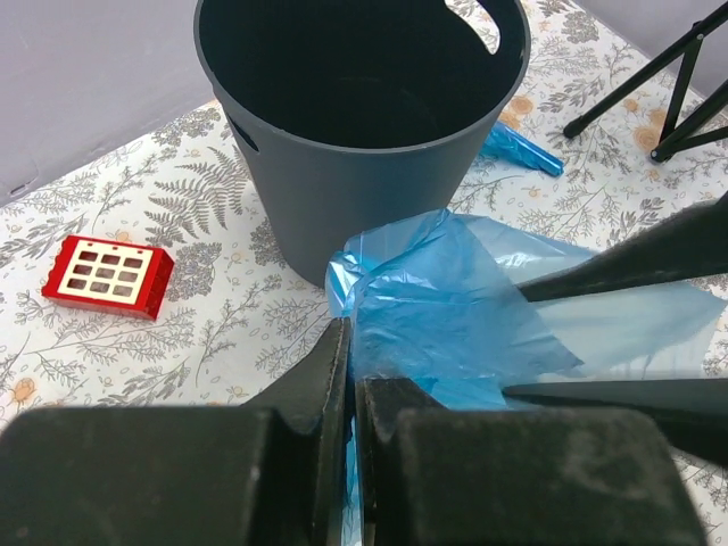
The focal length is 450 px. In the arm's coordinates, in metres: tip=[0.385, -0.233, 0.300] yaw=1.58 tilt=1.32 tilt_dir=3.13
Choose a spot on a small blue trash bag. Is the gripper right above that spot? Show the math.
Small blue trash bag: pixel (433, 302)
Going straight down, the gripper lands at: (336, 428)
Offset right in the image ~ 0.026 m
Offset up in the image ~ 0.007 m
Image right, in the arm's axes = (cos(yaw), sin(yaw)) = (cos(1.58), sin(1.58)) = (-0.009, 1.000)
Image up, in the arm's axes = (-sin(yaw), cos(yaw)) = (-1.000, -0.009)
Move = offset right * image right + offset up * image up = 0.026 * (-0.009, 1.000) + 0.007 * (-1.000, -0.009) = (-0.007, 0.026) m
Goal = tip + move = (0.385, -0.233) + (-0.007, 0.026) = (0.378, -0.207) m
Distance to move = sqrt((-0.007)**2 + 0.026**2) = 0.027 m
Lined up (within 0.02 m)? 0.027 >= 0.02, so no
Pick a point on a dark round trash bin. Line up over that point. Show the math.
Dark round trash bin: pixel (362, 107)
Going straight down, the gripper lands at: (336, 428)
Offset right in the image ~ 0.017 m
Offset up in the image ~ 0.279 m
Image right, in the arm's axes = (cos(yaw), sin(yaw)) = (cos(1.58), sin(1.58)) = (-0.009, 1.000)
Image up, in the arm's axes = (-sin(yaw), cos(yaw)) = (-1.000, -0.009)
Move = offset right * image right + offset up * image up = 0.017 * (-0.009, 1.000) + 0.279 * (-1.000, -0.009) = (-0.279, 0.014) m
Goal = tip + move = (0.385, -0.233) + (-0.279, 0.014) = (0.106, -0.219) m
Distance to move = sqrt((-0.279)**2 + 0.014**2) = 0.279 m
Lined up to begin with (within 0.02 m)? 0.279 >= 0.02, so no
